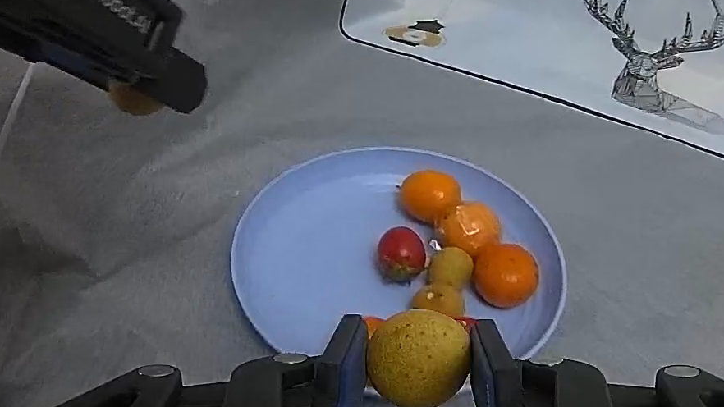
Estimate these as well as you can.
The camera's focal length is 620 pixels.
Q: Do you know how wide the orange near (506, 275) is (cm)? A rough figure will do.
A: approx. 4 centimeters
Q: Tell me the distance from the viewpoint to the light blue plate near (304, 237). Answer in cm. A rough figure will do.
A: approx. 38 centimeters
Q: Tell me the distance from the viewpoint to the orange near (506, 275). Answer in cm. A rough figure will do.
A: approx. 35 centimeters
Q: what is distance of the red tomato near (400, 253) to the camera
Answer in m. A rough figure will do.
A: approx. 0.36 meters
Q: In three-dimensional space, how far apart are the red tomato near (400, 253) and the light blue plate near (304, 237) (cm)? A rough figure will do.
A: approx. 7 centimeters
